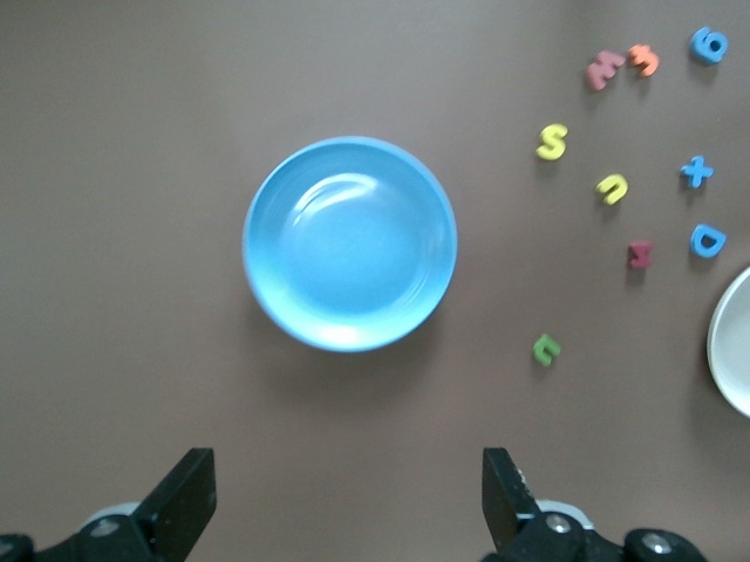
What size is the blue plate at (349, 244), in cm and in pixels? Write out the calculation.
Physical size ≈ 20.1 cm
Opposite edges: (273, 321), (426, 167)
Apparent size = √((426 − 273)² + (321 − 167)²) = 217 px
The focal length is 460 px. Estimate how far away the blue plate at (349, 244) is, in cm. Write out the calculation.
Depth = focal length × physical size / apparent size = 460 × 20.1 / 217 = 42.6 cm
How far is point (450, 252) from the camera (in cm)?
42.9
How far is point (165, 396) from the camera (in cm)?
46.0
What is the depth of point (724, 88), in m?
0.447
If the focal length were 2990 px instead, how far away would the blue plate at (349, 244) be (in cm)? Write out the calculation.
Depth = focal length × physical size / apparent size = 2990 × 20.1 / 217 = 277.0 cm
